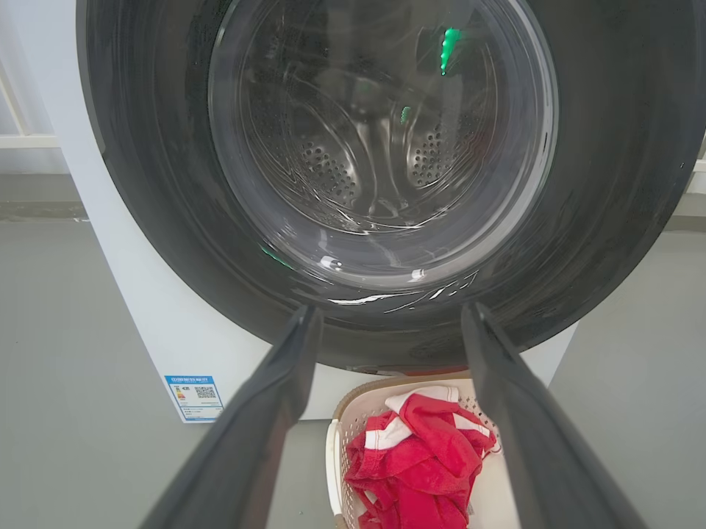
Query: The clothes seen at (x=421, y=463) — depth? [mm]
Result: 438
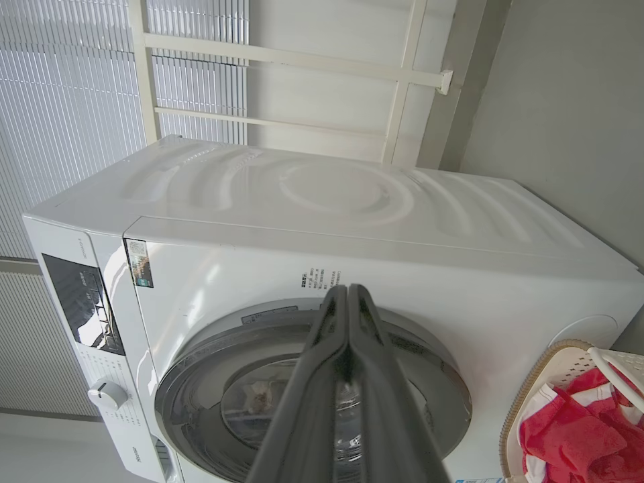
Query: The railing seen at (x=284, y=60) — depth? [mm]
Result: 1043
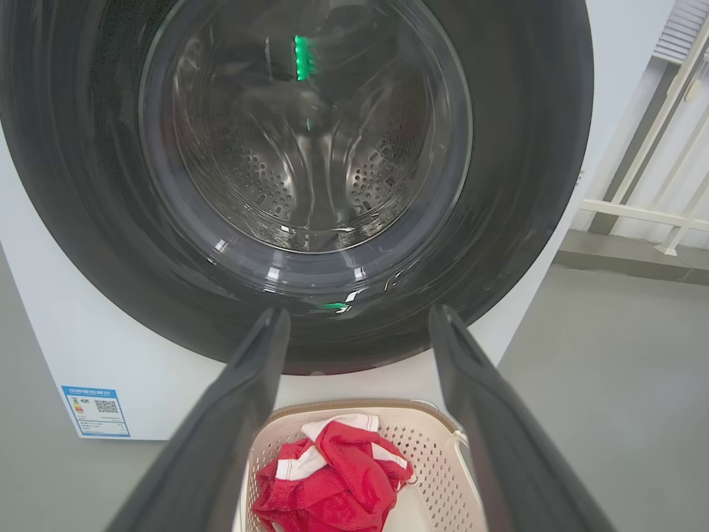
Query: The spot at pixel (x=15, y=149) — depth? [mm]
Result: 276
